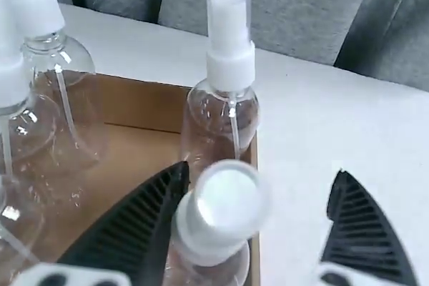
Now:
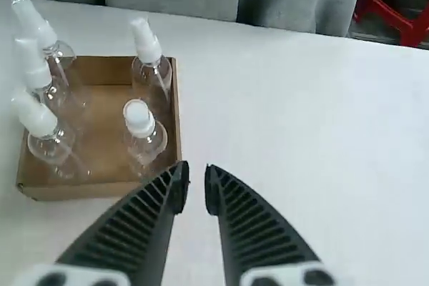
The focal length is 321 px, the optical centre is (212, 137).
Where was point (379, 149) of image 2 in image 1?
out of view
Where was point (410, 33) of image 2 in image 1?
out of view
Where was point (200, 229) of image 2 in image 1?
out of view
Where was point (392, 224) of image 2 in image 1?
out of view
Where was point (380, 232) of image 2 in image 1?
out of view
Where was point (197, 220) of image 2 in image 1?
out of view
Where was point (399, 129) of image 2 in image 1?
out of view
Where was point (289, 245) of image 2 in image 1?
on the gripper
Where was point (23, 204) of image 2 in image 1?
out of view
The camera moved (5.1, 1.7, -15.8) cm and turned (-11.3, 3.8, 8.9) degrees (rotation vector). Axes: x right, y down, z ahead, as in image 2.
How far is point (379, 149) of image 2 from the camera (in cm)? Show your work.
In image 1: out of view, so can't triangulate
Depth by eye ≈ 43.0 cm
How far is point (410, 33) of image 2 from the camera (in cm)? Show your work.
In image 1: out of view, so can't triangulate
Depth by eye ≈ 115.5 cm
